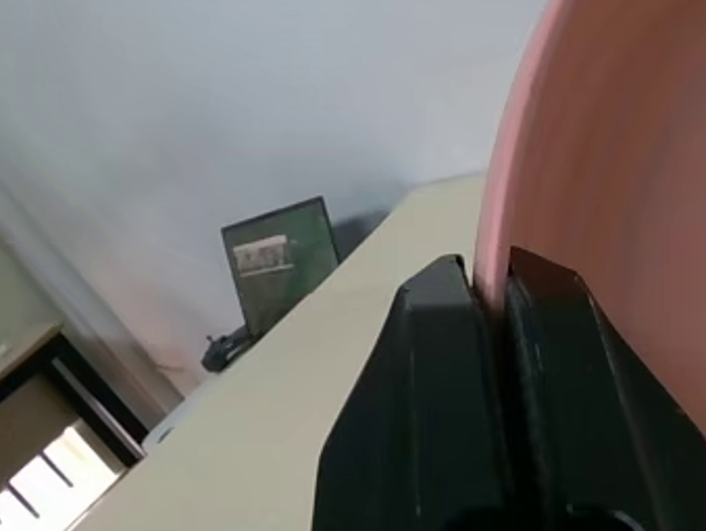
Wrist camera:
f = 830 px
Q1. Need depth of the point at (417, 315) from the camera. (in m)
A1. Around 0.078 metres

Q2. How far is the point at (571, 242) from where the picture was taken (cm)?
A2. Around 11.6 centimetres

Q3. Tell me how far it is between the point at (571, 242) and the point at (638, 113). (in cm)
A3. Around 2.6 centimetres

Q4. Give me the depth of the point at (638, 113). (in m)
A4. Around 0.124 metres

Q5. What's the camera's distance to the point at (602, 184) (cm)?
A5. Around 12.0 centimetres

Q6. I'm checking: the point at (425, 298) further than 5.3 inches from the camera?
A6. No

